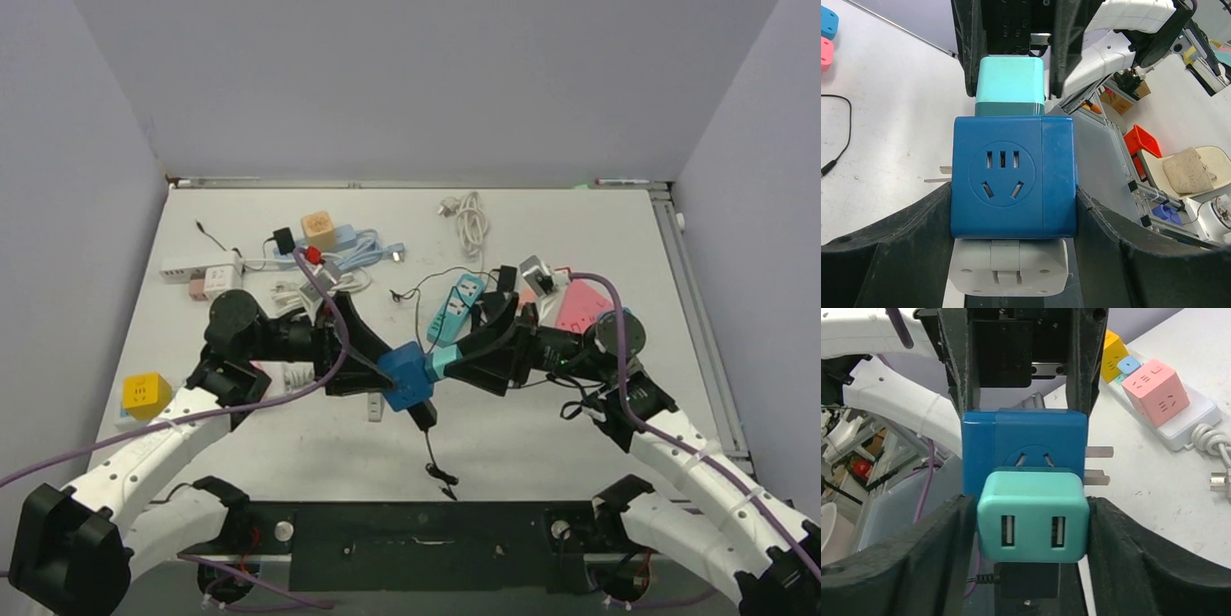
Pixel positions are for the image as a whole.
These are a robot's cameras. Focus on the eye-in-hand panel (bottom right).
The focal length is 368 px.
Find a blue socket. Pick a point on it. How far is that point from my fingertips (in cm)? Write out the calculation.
Where the fingertips would meet: pixel (1027, 502), depth ≈ 14.9 cm
Blue socket: pixel (1023, 441), depth ≈ 17.8 cm
Ahead = object depth - fingertip depth = 17.8 - 14.9 = 2.9 cm
Right of the fingertips ≈ -0.3 cm
Down from the fingertips ≈ -2.6 cm
Total distance = sqrt(ahead^2 + right^2 + down^2) = sqrt(2.9^2 + (-0.3)^2 + (-2.6)^2) = 3.9 cm
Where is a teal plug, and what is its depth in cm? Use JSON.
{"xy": [1033, 516], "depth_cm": 12.8}
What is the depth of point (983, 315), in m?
0.24
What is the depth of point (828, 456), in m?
1.42
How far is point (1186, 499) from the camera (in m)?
0.45
